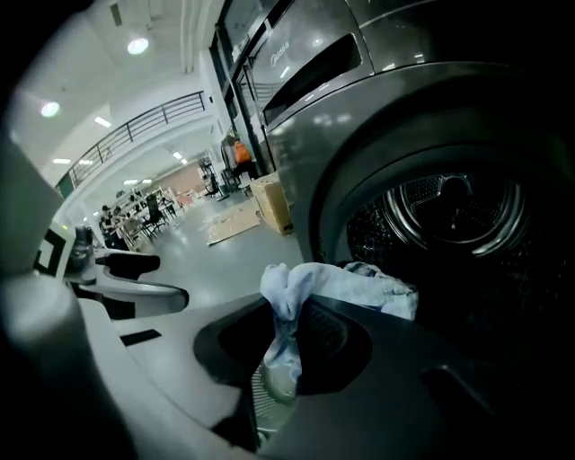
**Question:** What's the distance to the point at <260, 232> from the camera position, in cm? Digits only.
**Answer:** 135.7

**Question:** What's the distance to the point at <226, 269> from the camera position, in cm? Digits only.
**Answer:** 101.3

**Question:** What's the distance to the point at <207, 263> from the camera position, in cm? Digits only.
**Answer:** 113.6

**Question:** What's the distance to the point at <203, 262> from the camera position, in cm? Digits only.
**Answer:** 116.1

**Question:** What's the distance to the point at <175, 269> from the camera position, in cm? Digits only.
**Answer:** 119.5

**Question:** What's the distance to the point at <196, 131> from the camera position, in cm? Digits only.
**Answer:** 325.7

